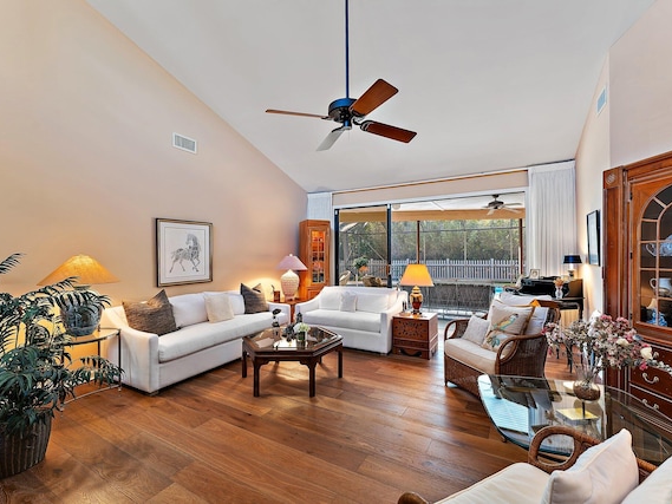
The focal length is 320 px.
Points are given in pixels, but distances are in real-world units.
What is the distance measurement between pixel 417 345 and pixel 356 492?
8.16 feet

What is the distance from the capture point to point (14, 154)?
3077mm

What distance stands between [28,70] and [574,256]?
643 centimetres

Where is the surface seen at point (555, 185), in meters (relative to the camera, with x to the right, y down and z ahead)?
(3.27, -0.98, 4.64)

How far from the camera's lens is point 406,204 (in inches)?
251

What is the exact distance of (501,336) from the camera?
2.86 metres

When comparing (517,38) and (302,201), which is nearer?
(517,38)

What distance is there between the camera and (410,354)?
4195mm

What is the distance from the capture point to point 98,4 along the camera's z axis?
348cm

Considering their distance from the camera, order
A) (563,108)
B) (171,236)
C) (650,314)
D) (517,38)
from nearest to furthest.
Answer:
(650,314) → (517,38) → (563,108) → (171,236)

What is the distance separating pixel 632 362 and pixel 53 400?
3510 millimetres

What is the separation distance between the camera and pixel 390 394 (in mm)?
3056

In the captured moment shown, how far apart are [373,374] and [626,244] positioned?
2625mm

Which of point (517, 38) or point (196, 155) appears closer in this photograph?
point (517, 38)

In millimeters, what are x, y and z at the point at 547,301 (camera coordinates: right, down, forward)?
(2541, 597, 3752)

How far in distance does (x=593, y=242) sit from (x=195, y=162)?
201 inches

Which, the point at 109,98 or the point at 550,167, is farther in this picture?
the point at 550,167

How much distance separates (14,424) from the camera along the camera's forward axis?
1984mm

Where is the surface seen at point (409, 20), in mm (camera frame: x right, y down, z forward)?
(671, -2107, 2893)

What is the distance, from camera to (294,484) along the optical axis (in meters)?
1.92

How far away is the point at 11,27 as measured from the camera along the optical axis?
3.03m

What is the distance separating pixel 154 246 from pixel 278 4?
3099 mm

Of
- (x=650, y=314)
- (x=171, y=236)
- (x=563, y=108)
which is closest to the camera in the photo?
(x=650, y=314)
